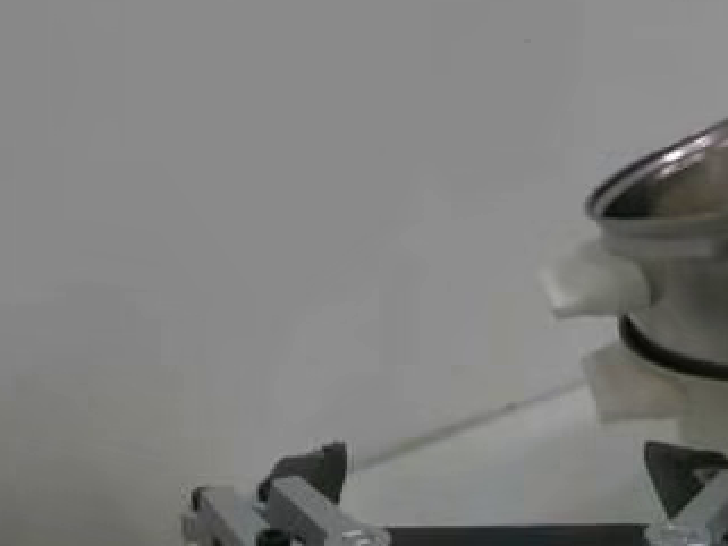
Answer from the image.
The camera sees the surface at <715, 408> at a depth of 32 cm.
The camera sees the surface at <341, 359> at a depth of 74 cm.
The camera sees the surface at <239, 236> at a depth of 71 cm.
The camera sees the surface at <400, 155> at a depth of 69 cm.
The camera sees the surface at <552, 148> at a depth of 69 cm.
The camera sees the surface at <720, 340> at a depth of 30 cm.
